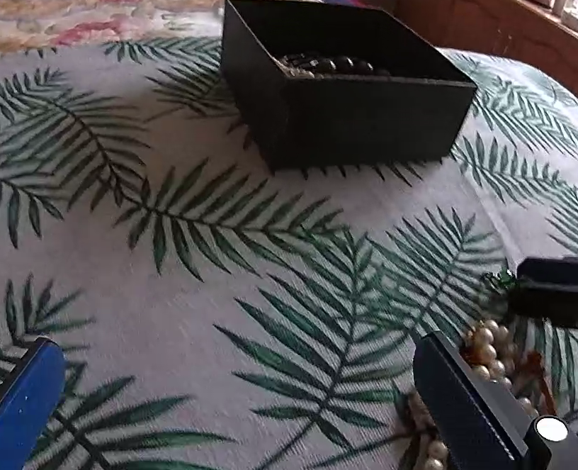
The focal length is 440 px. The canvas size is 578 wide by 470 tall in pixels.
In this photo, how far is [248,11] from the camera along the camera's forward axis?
10.72 inches

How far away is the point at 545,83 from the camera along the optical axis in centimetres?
44.6

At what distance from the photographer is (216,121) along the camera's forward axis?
255 mm

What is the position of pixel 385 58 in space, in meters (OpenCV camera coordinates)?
(0.076, -0.132, 0.307)

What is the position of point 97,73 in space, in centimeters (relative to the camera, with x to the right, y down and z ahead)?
(-13.6, -11.7, 27.7)

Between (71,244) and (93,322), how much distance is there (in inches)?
1.66

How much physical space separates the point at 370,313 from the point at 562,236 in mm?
160

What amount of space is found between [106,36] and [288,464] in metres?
1.12

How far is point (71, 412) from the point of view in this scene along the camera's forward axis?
0.13 m

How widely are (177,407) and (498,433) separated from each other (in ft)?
0.34

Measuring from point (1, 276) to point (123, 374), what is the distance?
71mm

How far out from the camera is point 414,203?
0.23 m

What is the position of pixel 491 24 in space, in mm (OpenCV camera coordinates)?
(779, -767, 1370)

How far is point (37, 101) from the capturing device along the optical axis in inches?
9.54

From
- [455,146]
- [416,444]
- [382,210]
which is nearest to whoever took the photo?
[416,444]

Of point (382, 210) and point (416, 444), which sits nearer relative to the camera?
point (416, 444)

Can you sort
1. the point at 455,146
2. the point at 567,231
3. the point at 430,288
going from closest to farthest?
1. the point at 430,288
2. the point at 567,231
3. the point at 455,146

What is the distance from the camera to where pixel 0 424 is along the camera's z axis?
2.63 inches

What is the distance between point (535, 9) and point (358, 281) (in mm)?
1542

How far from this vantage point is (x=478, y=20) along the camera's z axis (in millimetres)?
1421

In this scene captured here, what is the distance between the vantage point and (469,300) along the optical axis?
194 millimetres

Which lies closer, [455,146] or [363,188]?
[363,188]

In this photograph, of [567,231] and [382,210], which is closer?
[382,210]
